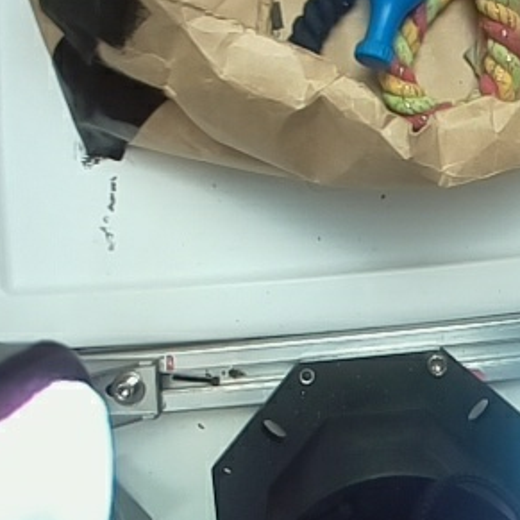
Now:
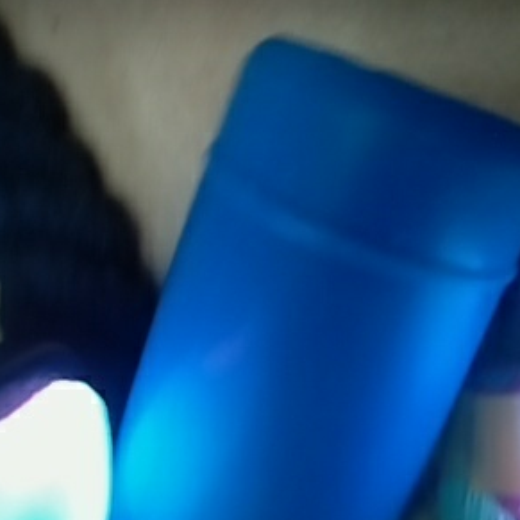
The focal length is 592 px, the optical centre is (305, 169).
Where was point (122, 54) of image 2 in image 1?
out of view
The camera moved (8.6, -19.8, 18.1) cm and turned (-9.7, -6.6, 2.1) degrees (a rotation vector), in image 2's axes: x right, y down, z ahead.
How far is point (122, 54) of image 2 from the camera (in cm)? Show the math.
Match in image 1: out of view, so can't triangulate
Depth ≈ 8.6 cm
